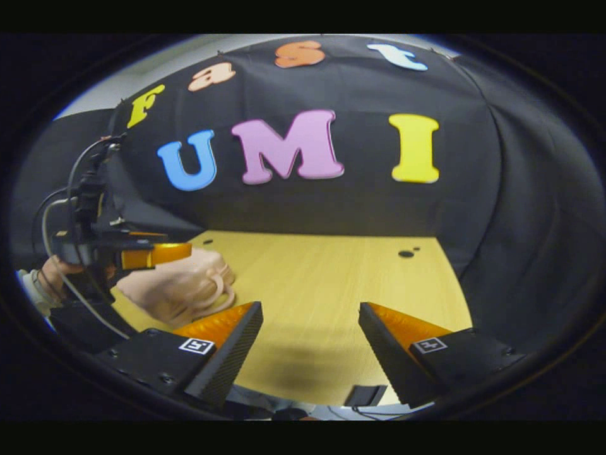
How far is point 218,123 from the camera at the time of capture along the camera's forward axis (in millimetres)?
507

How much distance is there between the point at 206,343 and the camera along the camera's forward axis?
0.067 metres

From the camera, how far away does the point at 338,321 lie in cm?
34.6

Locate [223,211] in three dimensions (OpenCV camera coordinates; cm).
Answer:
(-33.6, -8.3, 76.3)

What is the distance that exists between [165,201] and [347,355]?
101.2cm

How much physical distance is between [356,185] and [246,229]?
49.7 cm

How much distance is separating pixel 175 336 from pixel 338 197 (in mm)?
615

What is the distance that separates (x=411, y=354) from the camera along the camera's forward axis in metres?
0.059

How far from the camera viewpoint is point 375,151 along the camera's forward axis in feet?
1.635

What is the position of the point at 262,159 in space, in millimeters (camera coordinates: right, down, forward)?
(-134, -257, 585)

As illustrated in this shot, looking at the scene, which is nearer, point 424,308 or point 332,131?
point 424,308

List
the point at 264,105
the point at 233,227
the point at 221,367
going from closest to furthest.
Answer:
1. the point at 221,367
2. the point at 264,105
3. the point at 233,227

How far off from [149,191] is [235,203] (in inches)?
20.73

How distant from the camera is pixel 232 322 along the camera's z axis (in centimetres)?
10.4

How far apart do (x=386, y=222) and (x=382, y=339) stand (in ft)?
2.032

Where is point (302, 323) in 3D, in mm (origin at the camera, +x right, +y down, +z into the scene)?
(-2, 225, 350)

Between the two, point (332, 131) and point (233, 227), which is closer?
point (332, 131)

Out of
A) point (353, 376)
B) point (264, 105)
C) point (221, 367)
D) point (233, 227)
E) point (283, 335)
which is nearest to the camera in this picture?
point (221, 367)

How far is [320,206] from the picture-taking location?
660 mm

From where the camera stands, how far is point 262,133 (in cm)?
52.4

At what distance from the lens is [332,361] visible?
0.247 meters

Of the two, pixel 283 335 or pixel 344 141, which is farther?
pixel 344 141

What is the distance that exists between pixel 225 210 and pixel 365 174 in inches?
22.34
